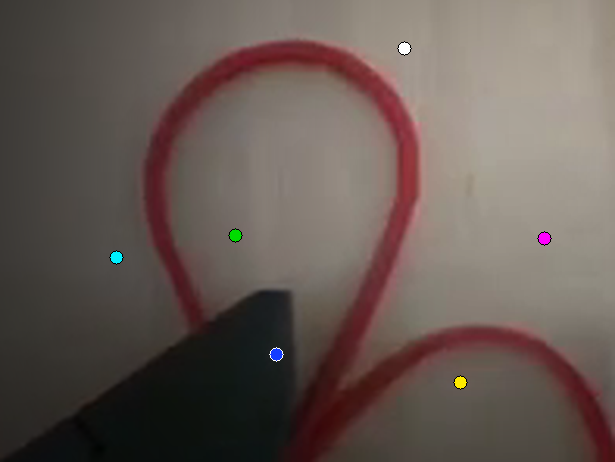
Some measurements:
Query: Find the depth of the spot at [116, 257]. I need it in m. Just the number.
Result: 0.108
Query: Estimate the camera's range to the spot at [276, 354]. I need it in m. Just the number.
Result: 0.098
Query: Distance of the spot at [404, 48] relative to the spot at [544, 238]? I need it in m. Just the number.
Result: 0.026
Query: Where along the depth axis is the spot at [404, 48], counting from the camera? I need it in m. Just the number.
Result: 0.111
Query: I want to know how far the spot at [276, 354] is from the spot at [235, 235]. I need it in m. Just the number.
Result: 0.016
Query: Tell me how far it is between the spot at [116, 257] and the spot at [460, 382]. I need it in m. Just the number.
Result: 0.038
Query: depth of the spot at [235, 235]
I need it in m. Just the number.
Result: 0.108
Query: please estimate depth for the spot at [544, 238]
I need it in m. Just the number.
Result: 0.110
